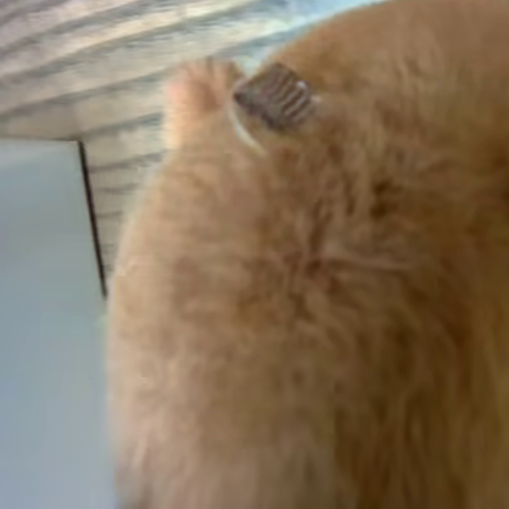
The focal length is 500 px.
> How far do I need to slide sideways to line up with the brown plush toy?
right 0.008m
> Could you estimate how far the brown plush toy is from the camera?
approximately 0.060m
